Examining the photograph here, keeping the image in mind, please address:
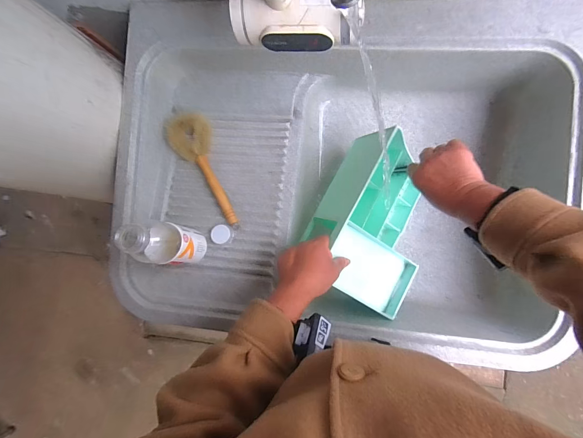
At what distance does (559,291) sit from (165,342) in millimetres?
1569

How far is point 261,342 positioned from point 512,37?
1.909 feet

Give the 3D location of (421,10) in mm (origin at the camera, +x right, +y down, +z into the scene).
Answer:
(214, -342, 491)

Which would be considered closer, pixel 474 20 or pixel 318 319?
pixel 318 319

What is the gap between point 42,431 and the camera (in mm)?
1606

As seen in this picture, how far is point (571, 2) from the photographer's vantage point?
1.468ft

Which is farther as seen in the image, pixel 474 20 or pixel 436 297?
pixel 436 297

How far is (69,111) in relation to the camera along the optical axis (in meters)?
0.52

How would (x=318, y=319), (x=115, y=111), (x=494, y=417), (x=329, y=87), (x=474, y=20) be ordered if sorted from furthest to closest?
1. (x=329, y=87)
2. (x=115, y=111)
3. (x=474, y=20)
4. (x=318, y=319)
5. (x=494, y=417)

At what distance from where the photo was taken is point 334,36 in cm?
35.0

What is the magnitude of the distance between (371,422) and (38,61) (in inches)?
23.26

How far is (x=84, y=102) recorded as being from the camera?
1.737ft

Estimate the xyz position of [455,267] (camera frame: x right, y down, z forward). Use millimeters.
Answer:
(357, 104, 661)

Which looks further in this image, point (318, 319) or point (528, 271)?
point (318, 319)

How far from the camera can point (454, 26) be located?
0.48m

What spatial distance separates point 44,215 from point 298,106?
1.62 metres

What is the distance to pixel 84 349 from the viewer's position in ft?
5.17

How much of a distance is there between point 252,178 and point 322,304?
27.6cm

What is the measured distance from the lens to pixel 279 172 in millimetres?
620

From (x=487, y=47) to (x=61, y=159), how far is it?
0.72 metres

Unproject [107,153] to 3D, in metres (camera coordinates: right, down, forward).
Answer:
(-0.336, -0.122, 0.602)

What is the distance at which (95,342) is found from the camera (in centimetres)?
150.9

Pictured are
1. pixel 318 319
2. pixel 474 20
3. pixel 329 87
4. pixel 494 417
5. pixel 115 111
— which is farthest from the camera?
pixel 329 87
